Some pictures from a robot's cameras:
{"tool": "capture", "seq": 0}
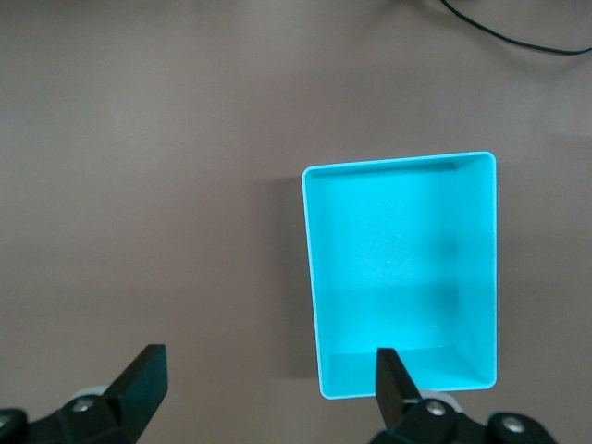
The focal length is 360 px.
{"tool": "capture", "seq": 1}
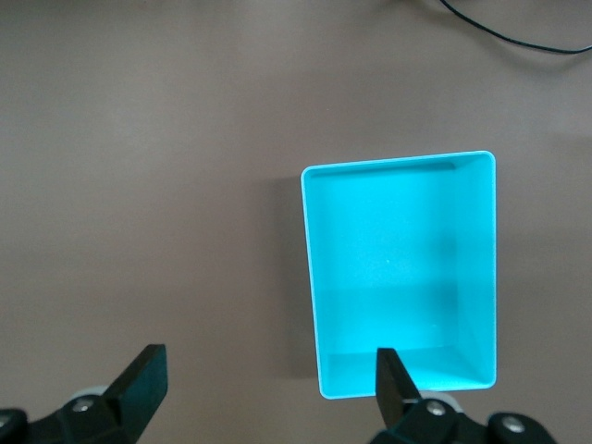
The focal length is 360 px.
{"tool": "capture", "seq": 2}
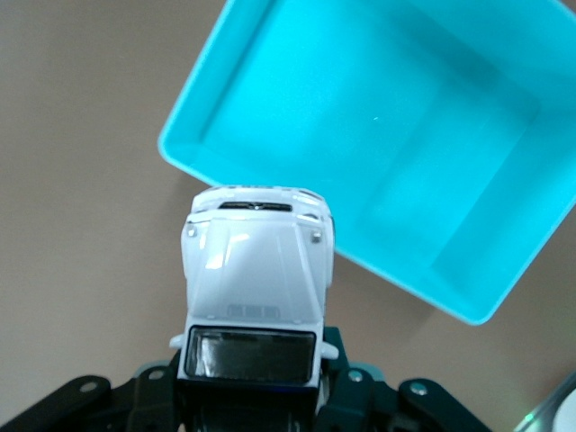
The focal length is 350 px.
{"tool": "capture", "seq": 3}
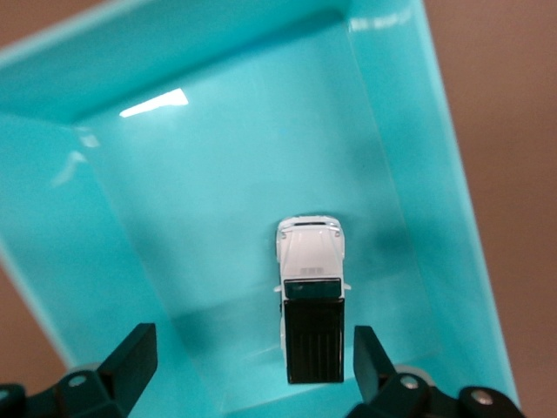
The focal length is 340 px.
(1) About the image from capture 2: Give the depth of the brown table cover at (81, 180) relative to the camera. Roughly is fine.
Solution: roughly 14 in
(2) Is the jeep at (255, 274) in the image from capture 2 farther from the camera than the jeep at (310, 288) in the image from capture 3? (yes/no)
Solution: no
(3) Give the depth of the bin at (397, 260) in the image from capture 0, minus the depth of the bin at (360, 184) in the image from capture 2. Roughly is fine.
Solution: 7 in
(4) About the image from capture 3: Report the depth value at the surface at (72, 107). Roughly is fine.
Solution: roughly 9 in
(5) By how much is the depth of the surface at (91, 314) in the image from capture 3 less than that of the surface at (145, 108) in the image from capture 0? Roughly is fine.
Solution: 12 in
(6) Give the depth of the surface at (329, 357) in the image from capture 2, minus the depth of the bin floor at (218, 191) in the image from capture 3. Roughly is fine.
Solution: -6 in
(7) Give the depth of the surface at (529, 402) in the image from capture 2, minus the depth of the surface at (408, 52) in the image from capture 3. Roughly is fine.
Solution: 12 in
